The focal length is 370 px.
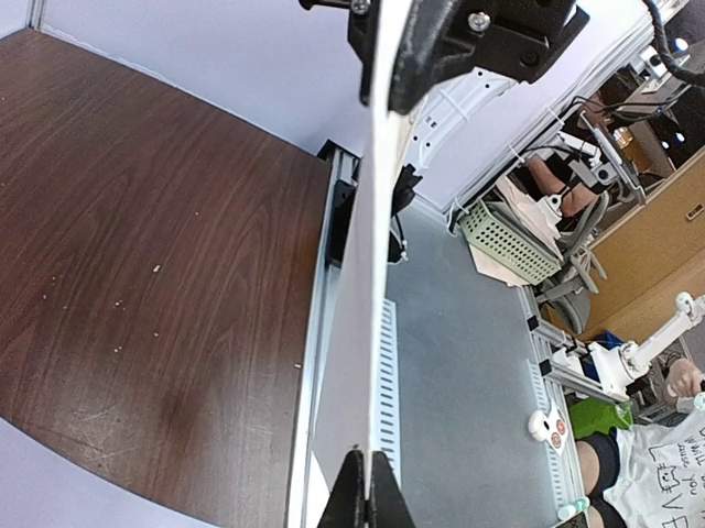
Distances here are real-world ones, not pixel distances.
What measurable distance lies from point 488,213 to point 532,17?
658 mm

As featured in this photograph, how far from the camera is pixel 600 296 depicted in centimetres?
231.7

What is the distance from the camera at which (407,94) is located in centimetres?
6.1

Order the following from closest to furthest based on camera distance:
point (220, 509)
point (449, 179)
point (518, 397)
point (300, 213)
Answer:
point (220, 509), point (300, 213), point (518, 397), point (449, 179)

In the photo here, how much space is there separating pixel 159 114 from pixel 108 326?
14.20 inches

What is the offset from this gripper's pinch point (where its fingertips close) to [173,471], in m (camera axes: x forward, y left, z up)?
(0.160, 0.158, -0.111)

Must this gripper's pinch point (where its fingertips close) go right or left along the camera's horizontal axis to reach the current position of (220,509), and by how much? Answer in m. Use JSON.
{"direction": "left", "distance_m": 0.120}

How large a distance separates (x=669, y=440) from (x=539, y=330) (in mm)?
458

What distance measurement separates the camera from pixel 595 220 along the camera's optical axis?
168.8 centimetres

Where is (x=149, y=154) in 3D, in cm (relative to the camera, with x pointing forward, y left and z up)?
(42.8, 28.8, 16.3)

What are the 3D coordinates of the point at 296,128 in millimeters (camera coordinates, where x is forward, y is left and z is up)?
(663, 124, 280)

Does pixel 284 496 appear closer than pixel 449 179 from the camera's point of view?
Yes

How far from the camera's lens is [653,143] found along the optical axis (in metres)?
3.304

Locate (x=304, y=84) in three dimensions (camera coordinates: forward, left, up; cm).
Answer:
(60.1, 10.3, 34.3)

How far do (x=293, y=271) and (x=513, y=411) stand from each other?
0.416 m

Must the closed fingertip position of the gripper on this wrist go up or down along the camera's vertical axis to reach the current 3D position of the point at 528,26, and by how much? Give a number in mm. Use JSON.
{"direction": "up", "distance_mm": 145}

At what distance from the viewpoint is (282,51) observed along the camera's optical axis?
0.554m

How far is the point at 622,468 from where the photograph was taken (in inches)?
25.97

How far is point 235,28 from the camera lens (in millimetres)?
517

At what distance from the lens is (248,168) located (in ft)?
1.729

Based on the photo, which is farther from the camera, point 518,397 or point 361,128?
point 361,128

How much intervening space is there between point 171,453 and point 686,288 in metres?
2.721

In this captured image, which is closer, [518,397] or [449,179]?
[518,397]

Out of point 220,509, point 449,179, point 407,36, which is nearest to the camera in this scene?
point 407,36

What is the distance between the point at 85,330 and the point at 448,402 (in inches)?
17.46

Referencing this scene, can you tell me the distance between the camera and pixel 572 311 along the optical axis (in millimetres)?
1850

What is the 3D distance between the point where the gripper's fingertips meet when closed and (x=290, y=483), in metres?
0.263
